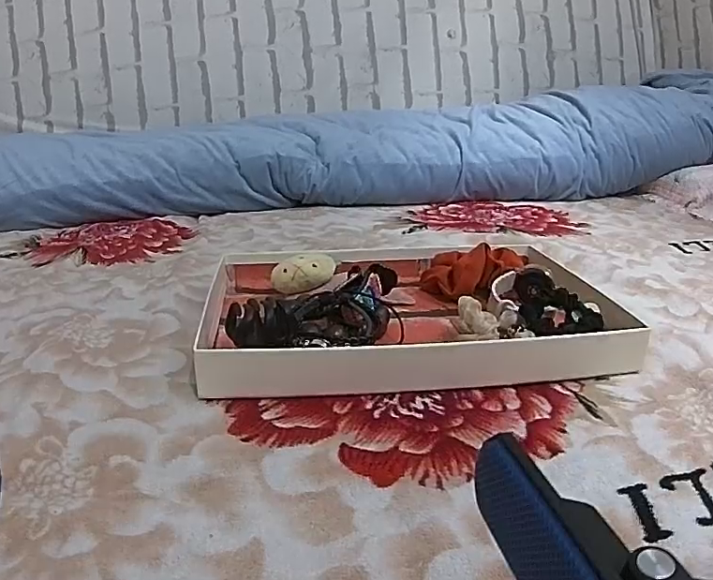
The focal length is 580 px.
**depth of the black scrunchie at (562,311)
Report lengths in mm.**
447

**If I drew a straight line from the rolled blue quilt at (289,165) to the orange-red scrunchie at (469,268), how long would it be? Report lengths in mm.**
504

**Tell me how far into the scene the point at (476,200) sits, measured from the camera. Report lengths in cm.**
99

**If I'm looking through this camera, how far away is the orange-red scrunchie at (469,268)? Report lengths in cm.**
53

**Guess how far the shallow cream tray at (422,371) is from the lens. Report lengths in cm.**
37

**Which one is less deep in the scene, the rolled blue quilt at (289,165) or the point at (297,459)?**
point at (297,459)

